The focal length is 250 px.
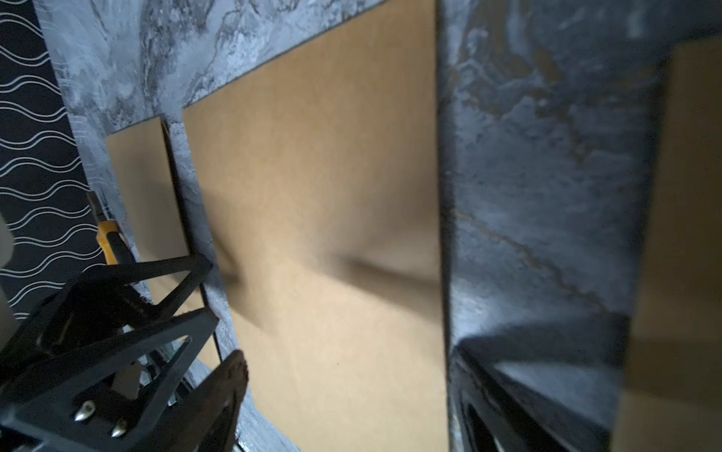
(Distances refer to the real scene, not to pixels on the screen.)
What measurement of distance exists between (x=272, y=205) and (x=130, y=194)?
0.252 m

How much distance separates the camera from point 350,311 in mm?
126

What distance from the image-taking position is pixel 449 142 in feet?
0.263

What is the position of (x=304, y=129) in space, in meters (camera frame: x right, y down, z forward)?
(-0.020, -0.039, 0.115)

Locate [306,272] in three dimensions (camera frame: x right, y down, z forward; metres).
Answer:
(-0.024, 0.026, 0.139)

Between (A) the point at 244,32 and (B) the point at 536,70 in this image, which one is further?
(A) the point at 244,32

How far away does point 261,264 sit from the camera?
0.165m

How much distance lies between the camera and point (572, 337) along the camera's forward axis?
73 millimetres

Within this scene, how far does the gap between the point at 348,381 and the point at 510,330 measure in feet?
0.303

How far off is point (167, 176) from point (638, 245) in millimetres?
270

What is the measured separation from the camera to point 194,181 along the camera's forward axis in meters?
0.196

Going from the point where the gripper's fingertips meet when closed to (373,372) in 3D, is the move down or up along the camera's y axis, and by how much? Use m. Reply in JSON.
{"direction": "down", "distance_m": 0.020}

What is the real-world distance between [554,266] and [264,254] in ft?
0.468

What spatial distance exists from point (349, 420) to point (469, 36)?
0.178 metres

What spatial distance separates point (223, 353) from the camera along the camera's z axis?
0.249 meters

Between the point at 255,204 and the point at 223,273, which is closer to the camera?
the point at 255,204

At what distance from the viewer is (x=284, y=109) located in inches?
4.70

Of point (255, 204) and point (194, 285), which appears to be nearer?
point (255, 204)

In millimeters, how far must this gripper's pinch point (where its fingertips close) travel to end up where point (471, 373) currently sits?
41

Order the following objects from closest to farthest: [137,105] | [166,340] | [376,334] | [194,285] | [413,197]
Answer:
[413,197], [376,334], [166,340], [194,285], [137,105]

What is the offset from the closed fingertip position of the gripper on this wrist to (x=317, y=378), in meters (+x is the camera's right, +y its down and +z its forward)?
(-0.021, 0.041, 0.062)

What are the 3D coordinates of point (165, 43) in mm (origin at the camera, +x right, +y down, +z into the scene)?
(-126, -113, 173)

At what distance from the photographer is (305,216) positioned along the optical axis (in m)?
0.128

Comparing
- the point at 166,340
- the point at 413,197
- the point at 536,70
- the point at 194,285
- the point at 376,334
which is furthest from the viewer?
the point at 194,285

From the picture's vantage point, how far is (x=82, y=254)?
514 mm

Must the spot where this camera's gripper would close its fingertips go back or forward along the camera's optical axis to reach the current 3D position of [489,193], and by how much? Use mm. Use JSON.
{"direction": "back", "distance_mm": 18}

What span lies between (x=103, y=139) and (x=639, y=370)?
19.19 inches
